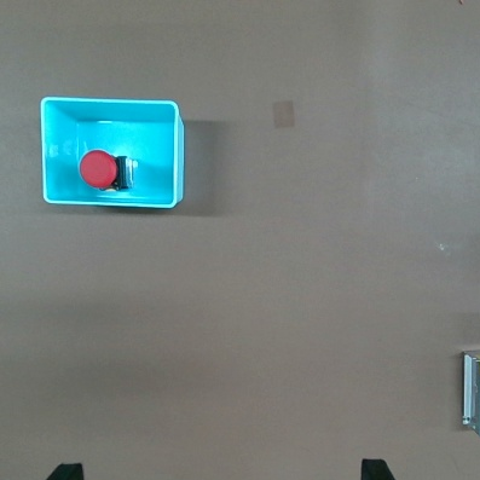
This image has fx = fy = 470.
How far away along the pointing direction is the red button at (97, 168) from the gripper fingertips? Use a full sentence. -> Along where the gripper points, the separation between its tips and the red button at (97, 168) is 33.8 cm.
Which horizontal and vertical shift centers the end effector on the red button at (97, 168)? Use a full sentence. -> Depth aside, aligning with the red button at (97, 168) needs a move of 15.5 cm to the left and 16.5 cm up.
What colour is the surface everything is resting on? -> Grey-brown
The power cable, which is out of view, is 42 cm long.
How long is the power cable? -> 42 cm
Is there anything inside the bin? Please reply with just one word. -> Yes
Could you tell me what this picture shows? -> A view from above of a bright blue open bin holding a red-topped button-like part, on a plain grey-brown surface with a metallic object partly visible at the right edge and two dark gripper tips at the bottom.
